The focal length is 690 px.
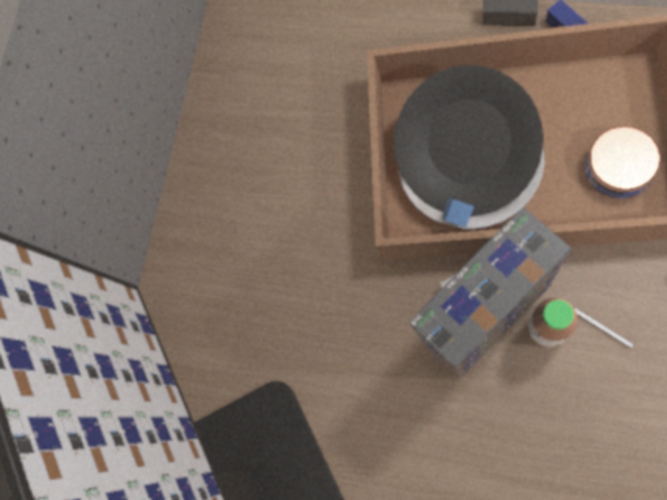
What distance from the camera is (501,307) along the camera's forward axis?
646mm

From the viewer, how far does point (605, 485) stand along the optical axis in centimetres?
78.1

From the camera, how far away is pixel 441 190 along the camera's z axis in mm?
879

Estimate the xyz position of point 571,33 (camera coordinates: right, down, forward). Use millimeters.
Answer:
(294, -267, 840)

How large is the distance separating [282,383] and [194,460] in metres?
0.199

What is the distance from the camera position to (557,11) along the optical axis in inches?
35.31

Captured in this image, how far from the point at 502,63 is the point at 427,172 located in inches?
7.15

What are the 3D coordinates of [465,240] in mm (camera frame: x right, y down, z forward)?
(157, -11, 811)

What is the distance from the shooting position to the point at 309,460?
0.845 metres

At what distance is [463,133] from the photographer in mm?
864

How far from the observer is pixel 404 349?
863mm

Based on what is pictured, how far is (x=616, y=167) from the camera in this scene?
2.707 feet
